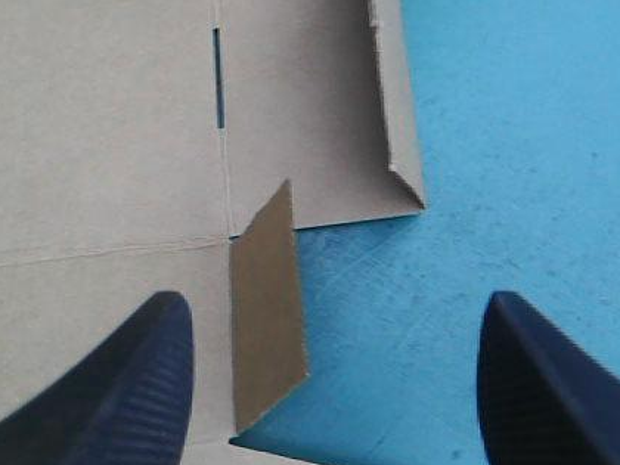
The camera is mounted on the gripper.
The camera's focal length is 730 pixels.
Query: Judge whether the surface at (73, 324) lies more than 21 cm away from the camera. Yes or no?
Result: Yes
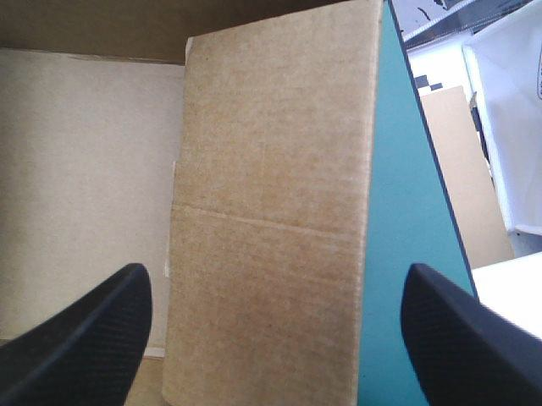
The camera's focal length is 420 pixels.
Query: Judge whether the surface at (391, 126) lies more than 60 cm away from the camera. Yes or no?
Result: No
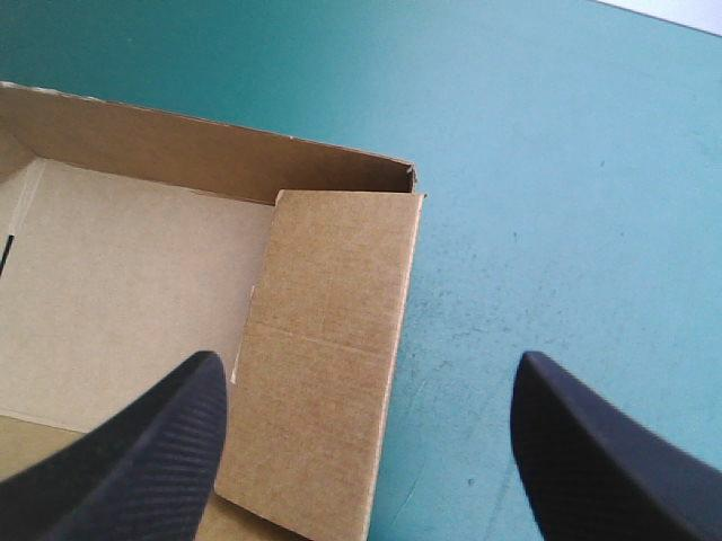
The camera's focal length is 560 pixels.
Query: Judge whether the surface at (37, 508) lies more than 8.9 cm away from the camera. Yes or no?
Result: No
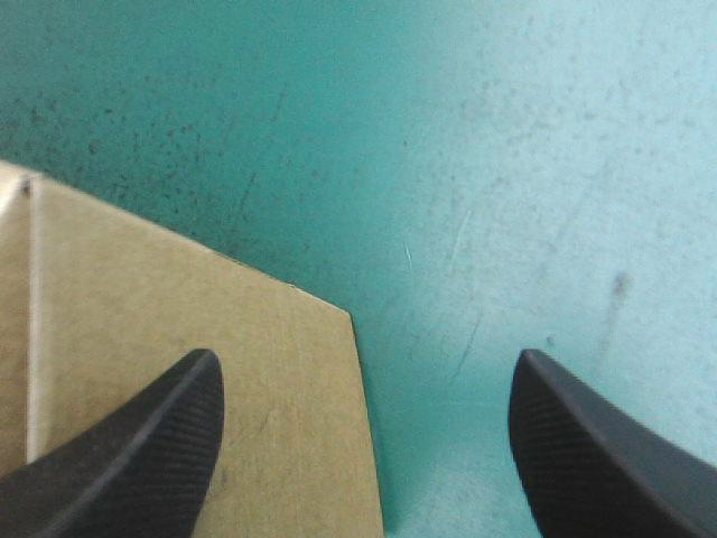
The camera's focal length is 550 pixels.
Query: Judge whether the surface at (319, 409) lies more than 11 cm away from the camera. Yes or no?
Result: Yes
